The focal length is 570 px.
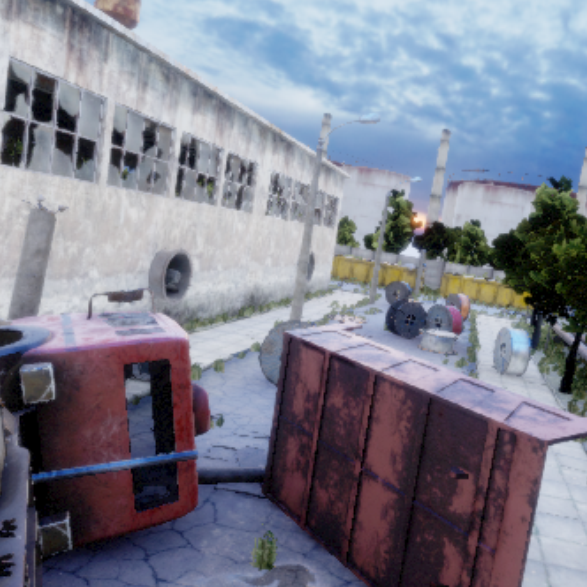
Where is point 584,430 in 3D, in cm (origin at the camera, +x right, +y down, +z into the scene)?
(352, 167, 635)

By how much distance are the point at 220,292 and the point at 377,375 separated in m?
20.6

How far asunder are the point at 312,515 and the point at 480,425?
402 centimetres

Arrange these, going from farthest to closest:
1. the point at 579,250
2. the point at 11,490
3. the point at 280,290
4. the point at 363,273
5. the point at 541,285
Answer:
the point at 363,273 → the point at 280,290 → the point at 541,285 → the point at 579,250 → the point at 11,490

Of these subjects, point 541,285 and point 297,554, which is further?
point 541,285

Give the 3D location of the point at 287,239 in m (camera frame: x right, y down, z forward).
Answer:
(-0.16, -3.38, 36.39)

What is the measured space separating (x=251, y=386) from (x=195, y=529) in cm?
850

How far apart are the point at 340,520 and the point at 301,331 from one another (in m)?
3.41

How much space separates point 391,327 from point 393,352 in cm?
2136

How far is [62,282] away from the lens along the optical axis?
18.0 metres

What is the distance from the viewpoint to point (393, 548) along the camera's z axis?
779 cm

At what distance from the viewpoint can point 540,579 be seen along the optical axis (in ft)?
28.4

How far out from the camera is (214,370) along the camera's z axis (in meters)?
19.2

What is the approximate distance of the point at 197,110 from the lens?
23.4 m

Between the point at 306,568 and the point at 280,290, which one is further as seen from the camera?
the point at 280,290

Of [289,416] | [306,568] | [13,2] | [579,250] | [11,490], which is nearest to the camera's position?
[11,490]

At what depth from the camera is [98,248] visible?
19225mm

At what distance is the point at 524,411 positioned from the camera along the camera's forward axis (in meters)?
7.04

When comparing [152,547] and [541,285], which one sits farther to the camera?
[541,285]

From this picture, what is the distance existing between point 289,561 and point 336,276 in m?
53.7

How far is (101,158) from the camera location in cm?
1866

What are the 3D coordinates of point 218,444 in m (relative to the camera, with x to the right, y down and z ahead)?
(-1.55, 3.33, 12.82)

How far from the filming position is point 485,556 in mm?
6458
